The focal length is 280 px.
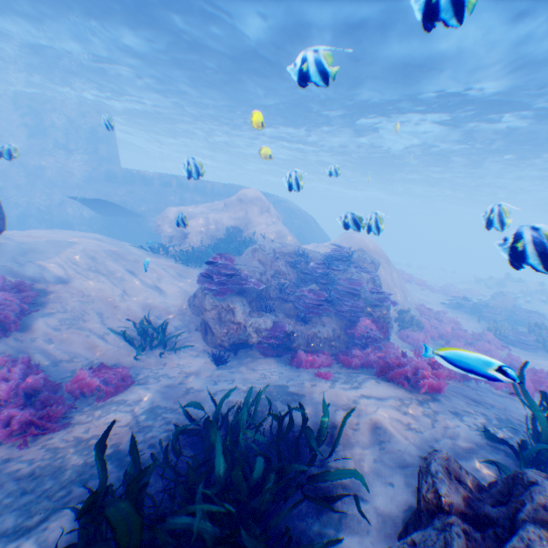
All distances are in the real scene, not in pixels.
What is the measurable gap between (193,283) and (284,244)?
176 inches

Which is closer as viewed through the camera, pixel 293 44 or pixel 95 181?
pixel 293 44

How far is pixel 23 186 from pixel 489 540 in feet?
89.1

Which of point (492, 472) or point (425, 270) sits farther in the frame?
point (425, 270)

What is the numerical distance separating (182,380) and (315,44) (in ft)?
51.9

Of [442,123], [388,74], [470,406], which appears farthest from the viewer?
[442,123]

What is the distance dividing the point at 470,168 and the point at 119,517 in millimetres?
37663

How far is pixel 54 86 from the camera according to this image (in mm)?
24480

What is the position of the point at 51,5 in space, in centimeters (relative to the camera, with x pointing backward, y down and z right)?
(-1365, -1308, -1087)

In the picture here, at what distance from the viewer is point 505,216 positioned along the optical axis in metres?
5.53

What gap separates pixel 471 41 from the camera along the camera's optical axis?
1177 cm

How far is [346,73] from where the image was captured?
15.6 m

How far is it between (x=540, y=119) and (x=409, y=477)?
76.7 ft

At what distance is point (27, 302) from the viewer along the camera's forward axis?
6983 mm

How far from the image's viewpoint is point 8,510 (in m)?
3.25

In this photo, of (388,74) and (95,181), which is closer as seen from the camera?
(388,74)

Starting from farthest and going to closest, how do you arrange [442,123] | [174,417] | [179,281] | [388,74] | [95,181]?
1. [95,181]
2. [442,123]
3. [388,74]
4. [179,281]
5. [174,417]

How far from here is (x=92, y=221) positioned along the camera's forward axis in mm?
20537

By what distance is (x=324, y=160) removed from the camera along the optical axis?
36.1 m

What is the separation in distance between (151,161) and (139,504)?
6801 centimetres

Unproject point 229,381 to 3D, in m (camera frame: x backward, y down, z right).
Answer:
(-6.52, 2.52, -1.05)

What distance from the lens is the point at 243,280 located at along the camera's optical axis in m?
9.38

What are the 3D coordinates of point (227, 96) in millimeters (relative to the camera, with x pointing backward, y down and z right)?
(-20962, -13304, -3508)
